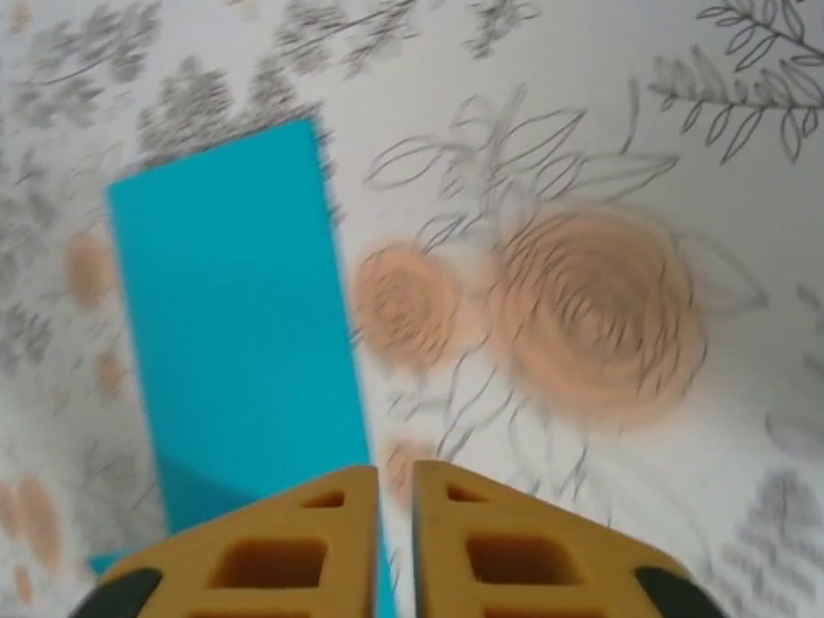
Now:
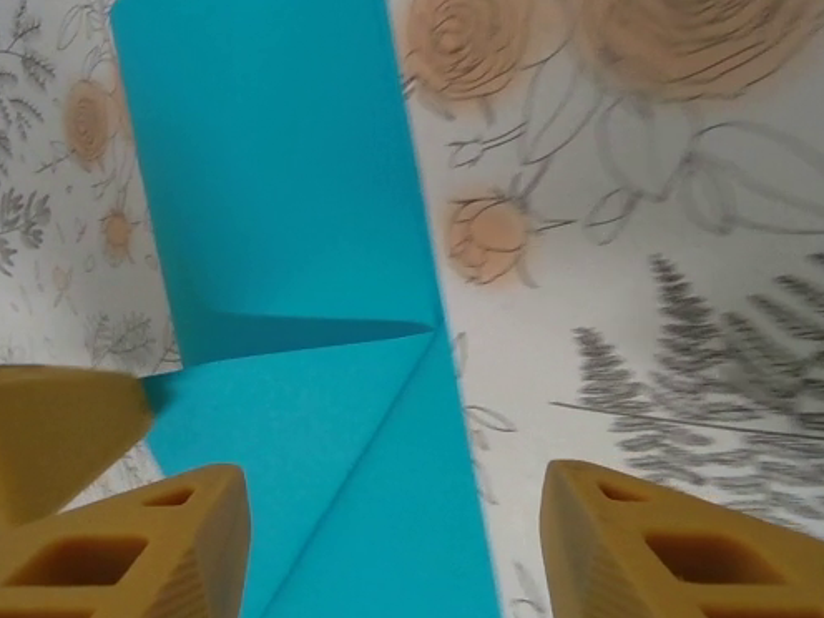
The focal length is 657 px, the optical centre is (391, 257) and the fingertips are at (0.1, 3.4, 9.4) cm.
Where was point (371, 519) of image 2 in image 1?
out of view
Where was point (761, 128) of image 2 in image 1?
[636, 464]
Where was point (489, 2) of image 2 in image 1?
[423, 288]
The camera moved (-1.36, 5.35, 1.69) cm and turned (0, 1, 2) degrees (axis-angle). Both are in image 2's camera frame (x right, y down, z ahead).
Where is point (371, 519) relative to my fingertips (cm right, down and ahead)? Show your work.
In image 1: out of view, so can't triangulate
Estimated depth ≈ 16.1 cm
Right of the camera = (x − centre x) × depth ÷ focal length = (371 − 391) × 16.1 ÷ 657 = -0.5 cm
Down from the camera = (y − centre y) × depth ÷ focal length = (519 − 257) × 16.1 ÷ 657 = 6.4 cm
Offset = (right, down, depth) − fingertips = (-0.5, 6.4, 16.1) − (0.1, 3.4, 9.4) = (-0.6, 3.0, 6.7) cm
Between the fingers? no
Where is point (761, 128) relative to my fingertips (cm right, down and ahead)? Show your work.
In image 1: (636, 464)
Lens distortion: small
With the camera's turn undone = (636, 464) rotated by (0, -1, -2) degrees = (630, 454)
Shift in y = 454 − 128 = 326 px
Pixels from centre = 454 − 257 = 197 px
Depth = (focal length × move down − pixels from centre × move ahead) ÷ shift = (657 × 5.35 − 197 × 1.69) ÷ 326 = (3514.95 − 332.93) ÷ 326 = 3182.02 ÷ 326 = 9.8 cm
Right of the camera = (x − centre x) × depth ÷ focal length = (761 − 391) × 9.8 ÷ 657 = 5.5 cm
Down from the camera = (y − centre y) × depth ÷ focal length = (128 − 257) × 9.8 ÷ 657 = -1.9 cm
Offset = (right, down, depth) − fingertips = (5.5, -1.9, 9.8) − (0.1, 3.4, 9.4) = (5.4, -5.3, 0.4) cm
Between the fingers? no
